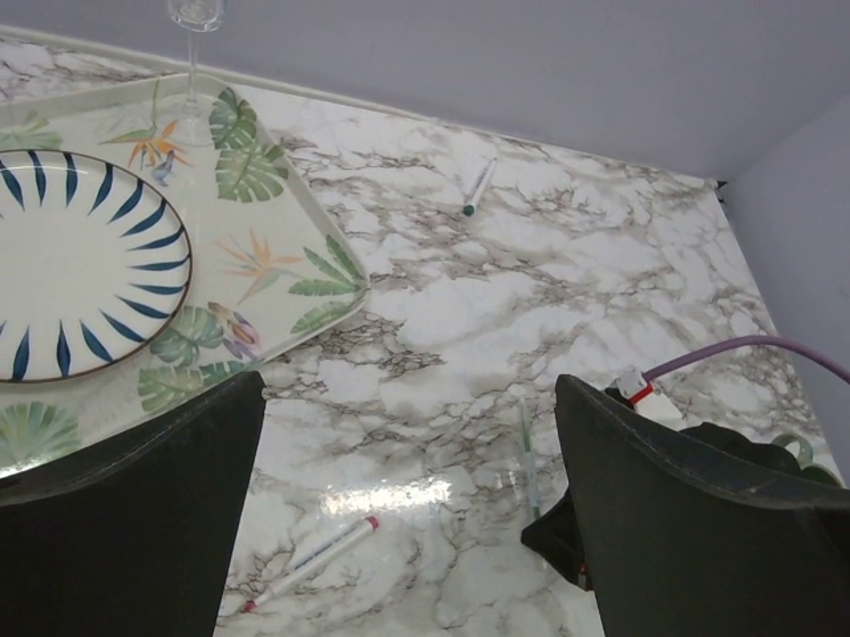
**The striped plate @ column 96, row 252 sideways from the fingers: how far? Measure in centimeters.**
Close to 26.2 centimeters to the left.

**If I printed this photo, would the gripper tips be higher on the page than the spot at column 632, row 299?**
No.

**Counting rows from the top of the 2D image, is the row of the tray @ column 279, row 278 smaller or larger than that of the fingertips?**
The row number is smaller for the tray @ column 279, row 278.

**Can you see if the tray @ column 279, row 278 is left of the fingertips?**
yes

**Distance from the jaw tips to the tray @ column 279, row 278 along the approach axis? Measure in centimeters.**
Looks like 26.2 centimeters.

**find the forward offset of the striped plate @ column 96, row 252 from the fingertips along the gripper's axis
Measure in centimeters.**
I'd say 23.1 centimeters.

